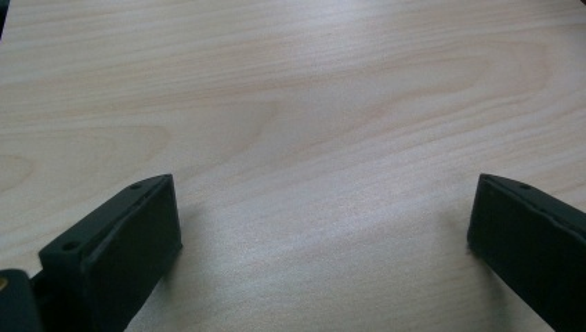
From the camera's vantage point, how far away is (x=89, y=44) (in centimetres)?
14.2

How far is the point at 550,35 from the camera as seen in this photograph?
0.15 meters

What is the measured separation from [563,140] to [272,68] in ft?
0.41

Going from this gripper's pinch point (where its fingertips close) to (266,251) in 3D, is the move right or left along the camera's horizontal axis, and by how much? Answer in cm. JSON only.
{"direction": "left", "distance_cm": 1.9}

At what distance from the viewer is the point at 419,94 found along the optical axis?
0.426 ft

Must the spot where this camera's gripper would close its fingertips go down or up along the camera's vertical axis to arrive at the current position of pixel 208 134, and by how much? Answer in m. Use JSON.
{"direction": "up", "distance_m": 0.020}

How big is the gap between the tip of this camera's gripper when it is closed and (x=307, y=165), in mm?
9

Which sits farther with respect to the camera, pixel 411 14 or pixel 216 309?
pixel 411 14

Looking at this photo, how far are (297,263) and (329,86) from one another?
0.248 ft

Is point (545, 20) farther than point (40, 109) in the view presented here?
Yes

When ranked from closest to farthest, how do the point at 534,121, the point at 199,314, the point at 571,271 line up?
the point at 571,271 < the point at 199,314 < the point at 534,121

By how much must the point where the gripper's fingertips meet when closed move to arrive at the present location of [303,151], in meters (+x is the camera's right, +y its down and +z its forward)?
(-0.006, -0.013, 0.003)

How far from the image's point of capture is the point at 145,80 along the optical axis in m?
0.13

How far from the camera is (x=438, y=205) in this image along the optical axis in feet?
0.36

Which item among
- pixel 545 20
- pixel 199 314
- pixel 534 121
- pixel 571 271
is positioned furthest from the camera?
pixel 545 20

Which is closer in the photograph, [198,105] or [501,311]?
[501,311]

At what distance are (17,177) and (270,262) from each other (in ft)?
0.33

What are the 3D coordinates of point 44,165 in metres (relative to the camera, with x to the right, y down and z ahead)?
(-0.095, 0.000, 0.114)

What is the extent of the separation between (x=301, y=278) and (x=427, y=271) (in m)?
0.04

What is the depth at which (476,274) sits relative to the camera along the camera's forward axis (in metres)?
0.10

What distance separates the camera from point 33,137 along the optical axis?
11.9 cm

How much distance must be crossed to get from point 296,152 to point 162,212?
0.06 metres

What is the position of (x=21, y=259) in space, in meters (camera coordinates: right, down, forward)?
(-0.090, 0.031, 0.099)

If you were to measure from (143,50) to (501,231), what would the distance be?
0.16 metres

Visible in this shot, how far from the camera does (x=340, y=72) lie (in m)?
0.14

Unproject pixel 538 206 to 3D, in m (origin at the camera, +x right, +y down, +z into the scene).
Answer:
(0.050, 0.008, 0.061)

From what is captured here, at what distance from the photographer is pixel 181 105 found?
0.415 ft
